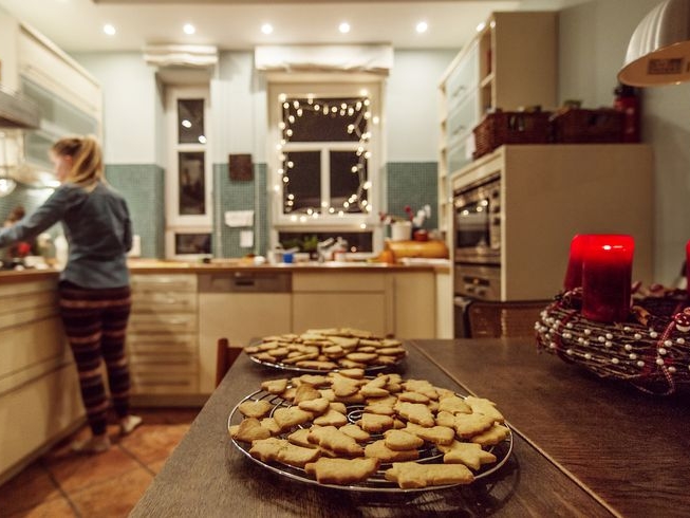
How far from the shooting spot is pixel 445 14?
348 centimetres

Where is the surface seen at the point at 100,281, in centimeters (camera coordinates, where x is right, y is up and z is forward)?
(-125, -12, 215)

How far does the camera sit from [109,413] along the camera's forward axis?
2807 mm

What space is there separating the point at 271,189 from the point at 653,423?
11.4ft

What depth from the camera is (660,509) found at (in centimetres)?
41

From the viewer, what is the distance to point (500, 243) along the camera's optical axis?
229 centimetres

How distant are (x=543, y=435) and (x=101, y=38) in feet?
13.6

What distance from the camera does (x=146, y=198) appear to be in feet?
12.0

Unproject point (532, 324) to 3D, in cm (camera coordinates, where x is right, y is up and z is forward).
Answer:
(60, -21, 158)

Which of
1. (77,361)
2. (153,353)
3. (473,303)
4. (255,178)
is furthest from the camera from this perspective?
(255,178)

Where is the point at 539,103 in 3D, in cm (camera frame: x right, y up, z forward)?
(116, 95, 292)

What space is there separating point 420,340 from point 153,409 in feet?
8.01

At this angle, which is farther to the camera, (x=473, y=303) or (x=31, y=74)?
(x=31, y=74)

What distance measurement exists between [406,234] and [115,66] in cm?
285

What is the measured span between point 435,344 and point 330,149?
127 inches

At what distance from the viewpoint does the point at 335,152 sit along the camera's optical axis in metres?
4.09

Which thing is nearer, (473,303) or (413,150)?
(473,303)

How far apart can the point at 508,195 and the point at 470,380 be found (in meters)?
1.60

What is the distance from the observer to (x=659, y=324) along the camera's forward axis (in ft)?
2.37

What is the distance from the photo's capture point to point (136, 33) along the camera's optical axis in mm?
3400

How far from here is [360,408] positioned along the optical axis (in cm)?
60

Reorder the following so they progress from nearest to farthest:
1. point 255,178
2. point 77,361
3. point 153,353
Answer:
point 77,361
point 153,353
point 255,178

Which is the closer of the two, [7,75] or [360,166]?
[7,75]
